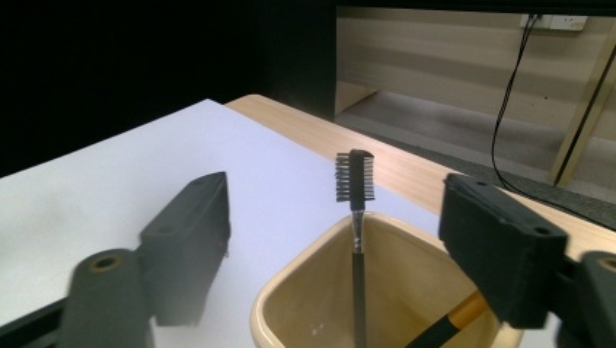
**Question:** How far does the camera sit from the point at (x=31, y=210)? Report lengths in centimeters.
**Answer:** 38.0 cm

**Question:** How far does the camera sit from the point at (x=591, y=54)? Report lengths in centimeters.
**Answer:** 99.9 cm

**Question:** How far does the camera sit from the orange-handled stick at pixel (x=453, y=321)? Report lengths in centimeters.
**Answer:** 12.3 cm

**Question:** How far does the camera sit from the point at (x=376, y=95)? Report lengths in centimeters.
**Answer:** 212.1 cm

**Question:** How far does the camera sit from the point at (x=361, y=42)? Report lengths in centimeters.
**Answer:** 157.3 cm

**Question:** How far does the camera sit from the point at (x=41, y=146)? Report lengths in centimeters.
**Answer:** 87.3 cm

